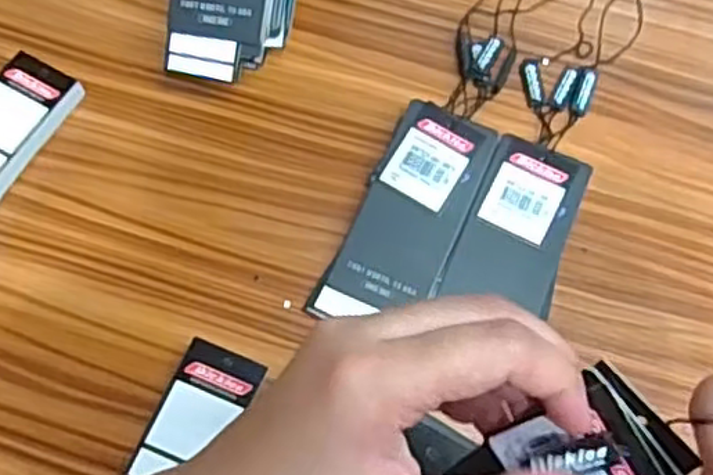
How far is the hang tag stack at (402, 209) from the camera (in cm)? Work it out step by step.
Endpoints: (434, 104), (323, 318)
True size ~ 12.1 cm
Apparent size = sqrt((434 - 323)**2 + (318 - 104)**2) = 241 px
Focal length ~ 830 px
Distance = focal length * true size / apparent size = 830 * 12.1 / 241 = 41.7 cm
